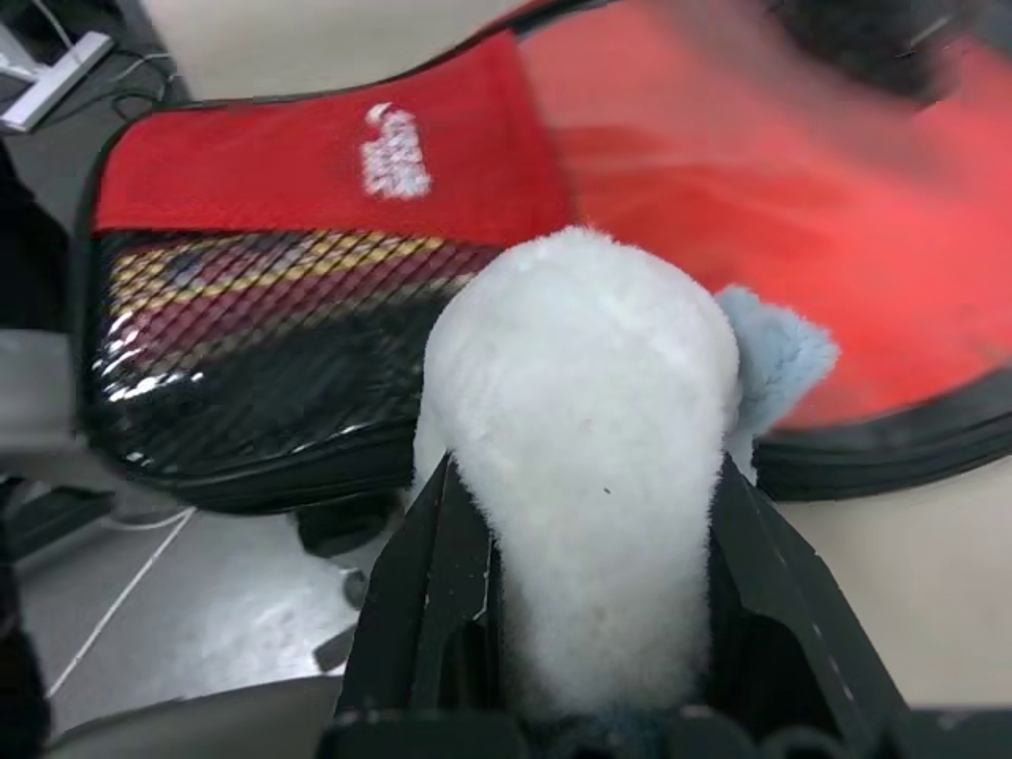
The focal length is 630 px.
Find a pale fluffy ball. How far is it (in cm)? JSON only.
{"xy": [577, 429], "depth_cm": 6.8}
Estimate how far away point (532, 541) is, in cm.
6.7
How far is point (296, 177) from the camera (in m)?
0.162
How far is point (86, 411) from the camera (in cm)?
14.0
